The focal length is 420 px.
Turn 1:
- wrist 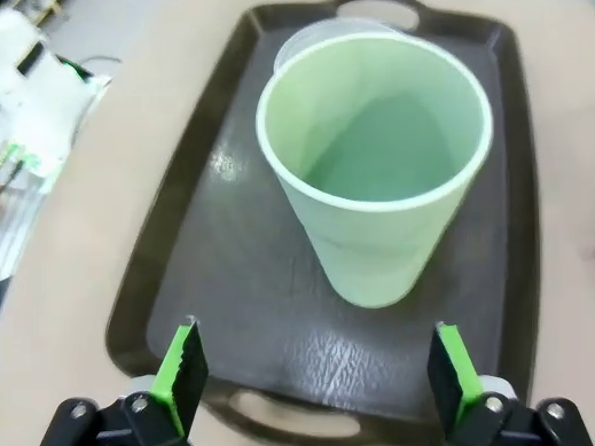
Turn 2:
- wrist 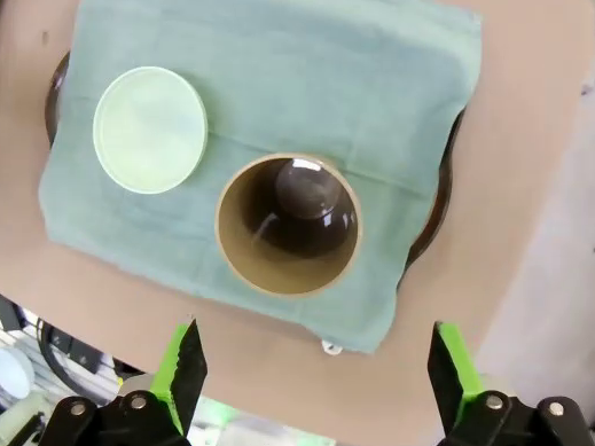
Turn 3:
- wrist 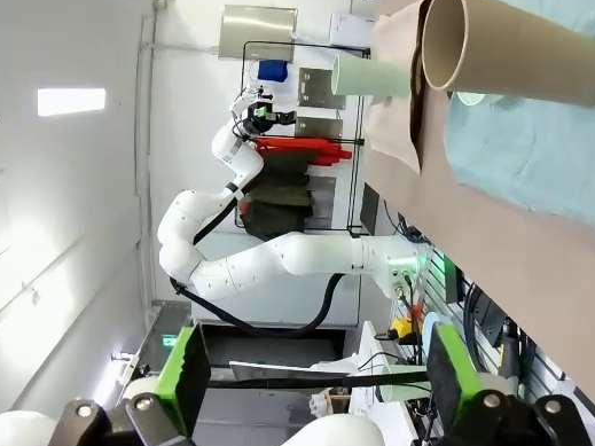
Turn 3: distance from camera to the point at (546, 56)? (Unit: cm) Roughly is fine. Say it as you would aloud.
Twenty-seven centimetres
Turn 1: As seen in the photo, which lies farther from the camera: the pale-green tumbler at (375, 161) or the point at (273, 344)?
The point at (273, 344)
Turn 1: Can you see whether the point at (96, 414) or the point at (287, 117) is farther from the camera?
The point at (287, 117)
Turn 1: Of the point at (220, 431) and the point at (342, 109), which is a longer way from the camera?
The point at (220, 431)
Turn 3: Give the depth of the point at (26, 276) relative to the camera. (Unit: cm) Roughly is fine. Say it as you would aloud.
Two hundred thirty-two centimetres
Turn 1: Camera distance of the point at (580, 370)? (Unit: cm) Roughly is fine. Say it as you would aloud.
Twenty-two centimetres
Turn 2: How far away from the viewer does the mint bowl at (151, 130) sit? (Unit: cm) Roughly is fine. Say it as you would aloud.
Thirty-six centimetres
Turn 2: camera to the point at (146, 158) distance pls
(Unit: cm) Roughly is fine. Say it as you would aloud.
Thirty-six centimetres
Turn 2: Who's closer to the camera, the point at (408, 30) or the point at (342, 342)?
The point at (408, 30)
